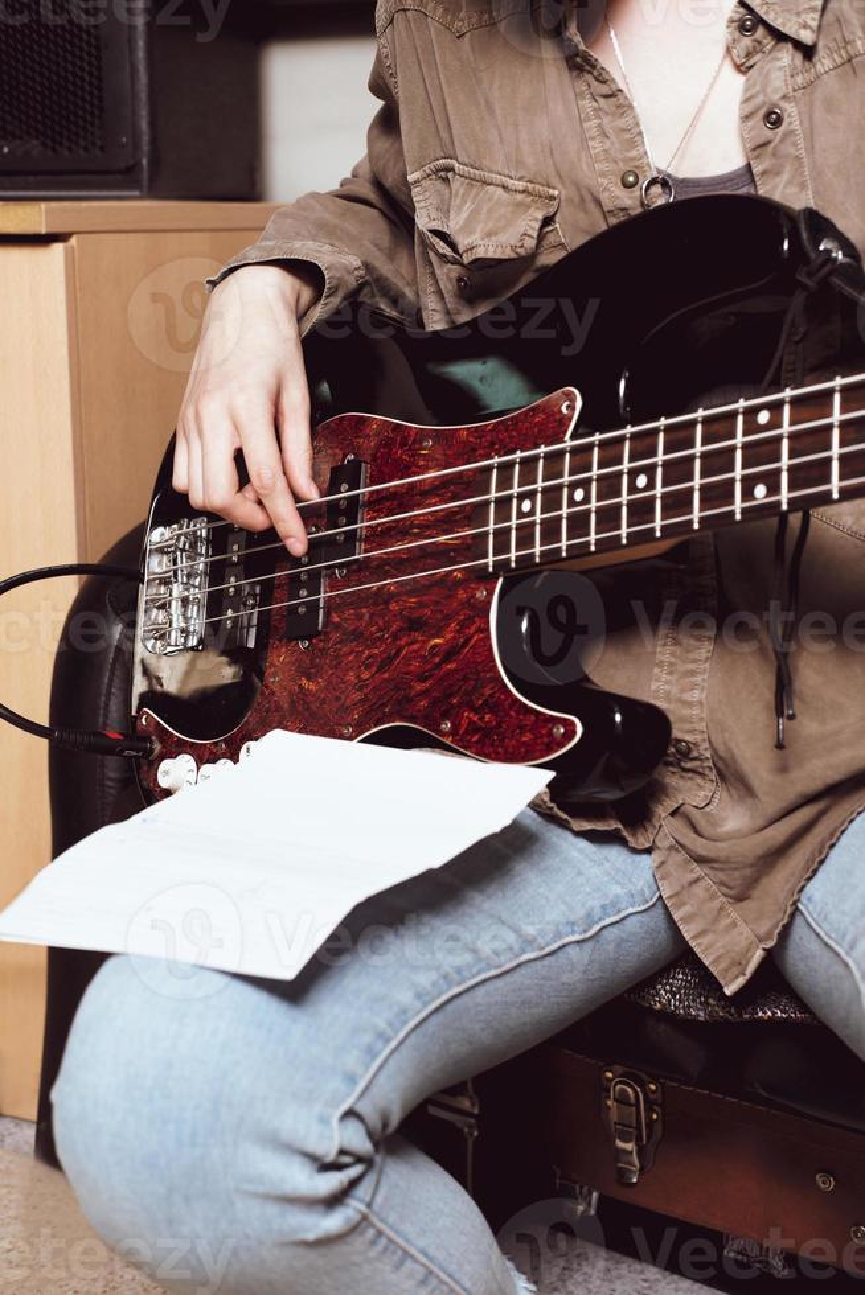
Q: How broad is the metal latch on case @ (632, 1119) in centimeters? Number only.
A: 3.5
Q: Longest dimension, the guitar bridge vs the tortoiseshell pickguard: which is greater?
A: tortoiseshell pickguard
Q: Looking at this picture, how long is the fret wire @ (836, 439) in centimeters? Number only.
A: 6.0
Q: Compute the real length of the metal latch on case @ (632, 1119). In centimeters, please. Number only.
A: 7.1
Q: How far is the tortoiseshell pickguard @ (398, 615) located from the fret wire @ (836, 439) in centimeters? Number only.
A: 29.4
